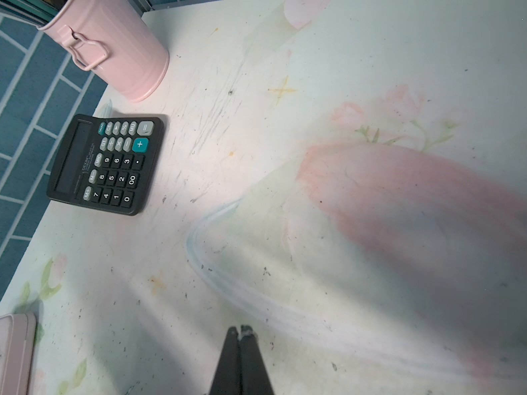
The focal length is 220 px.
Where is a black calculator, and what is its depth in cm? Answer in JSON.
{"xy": [101, 174], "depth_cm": 28.4}
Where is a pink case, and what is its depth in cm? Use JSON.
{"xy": [99, 29], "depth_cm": 24.3}
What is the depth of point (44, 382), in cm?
27.1
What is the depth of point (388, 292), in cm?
14.4
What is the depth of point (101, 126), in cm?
30.6
